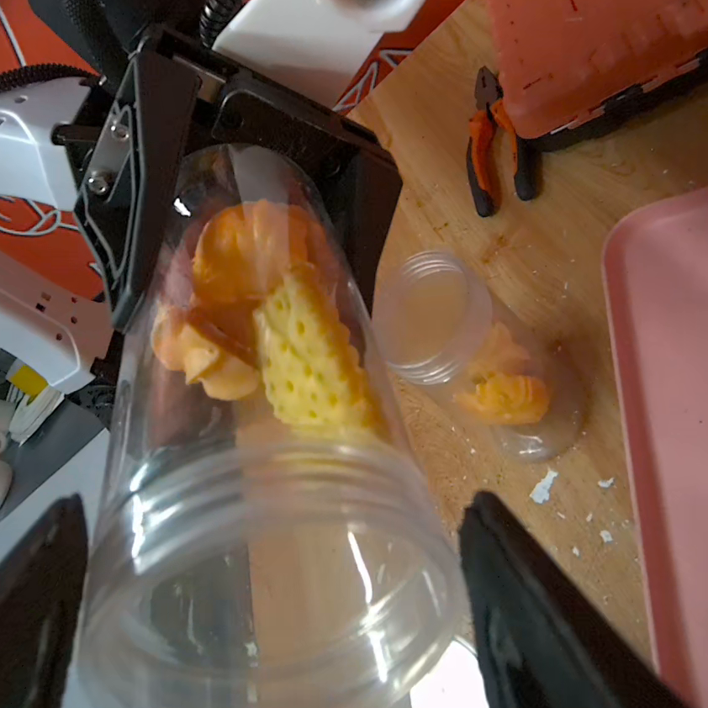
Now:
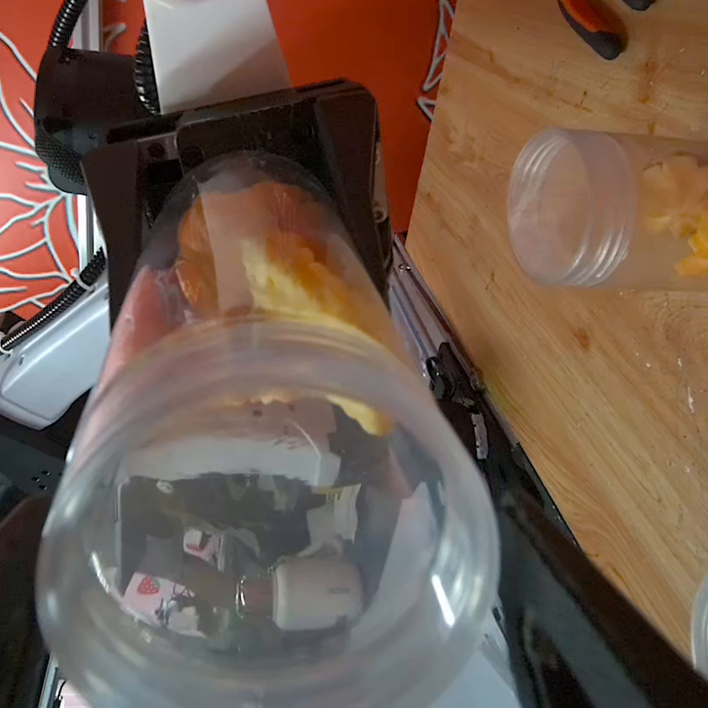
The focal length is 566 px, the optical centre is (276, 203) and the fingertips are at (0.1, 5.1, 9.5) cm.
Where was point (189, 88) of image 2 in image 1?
[255, 52]
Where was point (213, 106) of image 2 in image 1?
[267, 82]
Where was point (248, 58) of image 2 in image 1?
[323, 69]
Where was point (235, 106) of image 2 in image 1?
[287, 99]
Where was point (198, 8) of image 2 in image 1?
[333, 16]
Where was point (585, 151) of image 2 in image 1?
[469, 288]
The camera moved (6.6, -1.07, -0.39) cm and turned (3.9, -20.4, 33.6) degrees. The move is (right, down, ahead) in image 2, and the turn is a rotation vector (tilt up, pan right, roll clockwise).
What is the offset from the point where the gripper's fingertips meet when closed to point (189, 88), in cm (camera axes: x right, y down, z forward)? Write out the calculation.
Same point in image 1: (255, 52)
Lens distortion: small
Without the rotation = (255, 52) rotated by (-3.9, 20.4, -33.6) degrees = (377, 67)
Shift in x = 377 − 189 = 188 px
Pixels from centre = 377 − 276 = 101 px
Depth = (focal length × move right − pixels from centre × move ahead) ÷ shift = (566 × 6.6 − 101 × (-0.39)) ÷ 188 = (3735.6 − (-39.39)) ÷ 188 = 3774.99 ÷ 188 = 20.1 cm
Right of the camera ≈ -3.1 cm
Down from the camera ≈ -3.8 cm
Offset = (right, down, depth) − fingertips = (-3.1, -3.8, 20.1) − (0.1, 5.1, 9.5) = (-3.2, -8.9, 10.6) cm
Between the fingers? no
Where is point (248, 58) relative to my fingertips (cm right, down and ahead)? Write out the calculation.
Same point in image 1: (323, 69)
Lens distortion: small
Without the rotation = (323, 69) rotated by (-3.9, 20.4, -33.6) degrees = (447, 36)
Shift in x = 447 − 248 = 199 px
Pixels from centre = 447 − 276 = 171 px
Depth = (focal length × move right − pixels from centre × move ahead) ÷ shift = (566 × 6.6 − 171 × (-0.39)) ÷ 199 = (3735.6 − (-66.69)) ÷ 199 = 3802.29 ÷ 199 = 19.1 cm
Right of the camera ≈ -0.9 cm
Down from the camera ≈ -4.6 cm
Offset = (right, down, depth) − fingertips = (-0.9, -4.6, 19.1) − (0.1, 5.1, 9.5) = (-1.0, -9.7, 9.6) cm
Between the fingers? no
